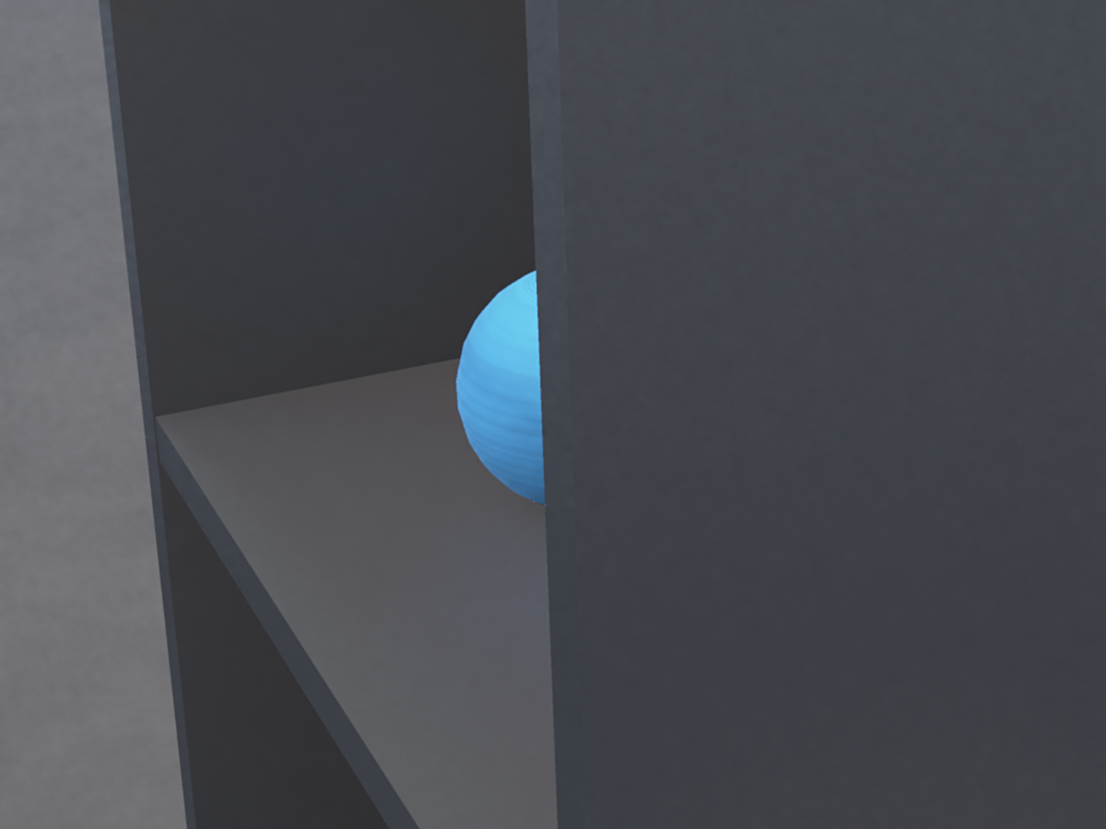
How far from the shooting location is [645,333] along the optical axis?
15.85 inches

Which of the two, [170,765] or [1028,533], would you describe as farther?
[170,765]

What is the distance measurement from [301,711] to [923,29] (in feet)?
1.283

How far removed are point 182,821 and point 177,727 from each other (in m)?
0.231

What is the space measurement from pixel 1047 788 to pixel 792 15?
0.482 ft

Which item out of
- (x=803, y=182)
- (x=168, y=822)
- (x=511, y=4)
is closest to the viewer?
(x=803, y=182)

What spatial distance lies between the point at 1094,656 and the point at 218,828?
0.350 meters

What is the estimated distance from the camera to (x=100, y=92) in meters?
1.672

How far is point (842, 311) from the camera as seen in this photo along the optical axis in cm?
41.4

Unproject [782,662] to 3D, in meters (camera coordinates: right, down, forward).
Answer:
(0.035, 0.038, 0.435)

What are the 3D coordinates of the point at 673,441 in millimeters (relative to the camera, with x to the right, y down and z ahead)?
(18, 4, 411)

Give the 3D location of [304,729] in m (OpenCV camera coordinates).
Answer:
(-0.066, 0.084, 0.750)

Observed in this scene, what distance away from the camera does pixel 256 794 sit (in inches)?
29.63

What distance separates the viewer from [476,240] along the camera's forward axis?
71.2 cm

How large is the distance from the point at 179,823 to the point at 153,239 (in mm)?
343

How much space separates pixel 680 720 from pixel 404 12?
0.292m

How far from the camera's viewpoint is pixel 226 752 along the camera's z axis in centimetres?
74.4

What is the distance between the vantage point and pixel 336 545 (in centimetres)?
63.4

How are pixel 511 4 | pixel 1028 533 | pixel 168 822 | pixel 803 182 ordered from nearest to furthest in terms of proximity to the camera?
pixel 803 182 < pixel 1028 533 < pixel 511 4 < pixel 168 822

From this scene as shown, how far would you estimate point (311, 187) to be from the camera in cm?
68.9

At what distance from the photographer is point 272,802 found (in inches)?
29.75

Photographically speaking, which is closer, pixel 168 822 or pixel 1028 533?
pixel 1028 533

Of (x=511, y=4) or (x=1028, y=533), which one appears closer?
(x=1028, y=533)
